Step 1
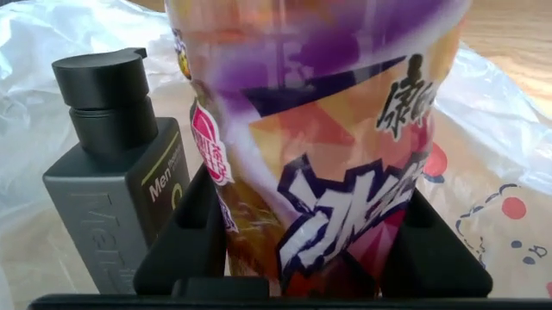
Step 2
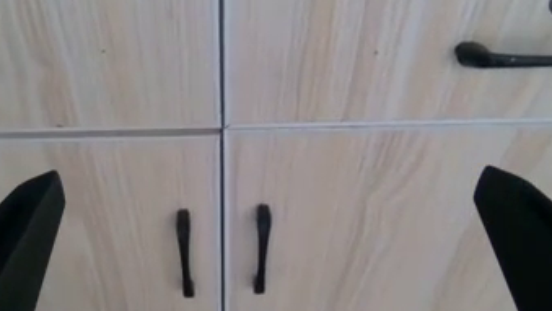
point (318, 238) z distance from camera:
20.7 inches
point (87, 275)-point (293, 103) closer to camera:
point (293, 103)
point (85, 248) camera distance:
19.1 inches
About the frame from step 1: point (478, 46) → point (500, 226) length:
7.6 inches
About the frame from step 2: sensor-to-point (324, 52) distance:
14.3 inches
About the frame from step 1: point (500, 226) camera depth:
5.9 inches
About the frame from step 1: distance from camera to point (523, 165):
5.0 inches
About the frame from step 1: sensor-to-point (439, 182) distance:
6.6 inches
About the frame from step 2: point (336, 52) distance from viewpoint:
14.3 inches
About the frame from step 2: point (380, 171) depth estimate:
18.5 inches
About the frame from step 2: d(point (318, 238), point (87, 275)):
9.4 inches
